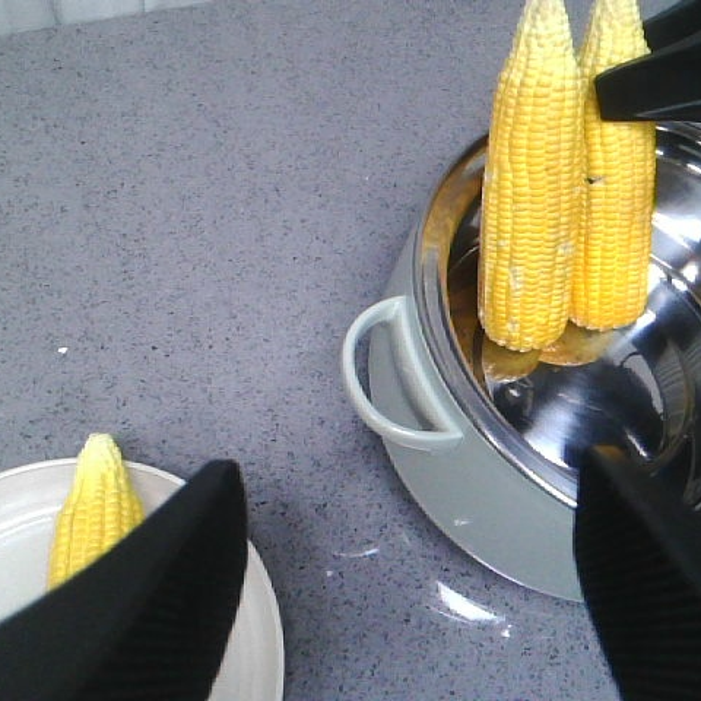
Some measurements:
What's the horizontal direction, as seen in this image, that the pale plate near column 9, row 510 should be moved to line up with the gripper?
1) right
2) left
1)

Should the gripper go up or down in the frame to retreat from the pale plate near column 9, row 510?
1) up
2) down
1)

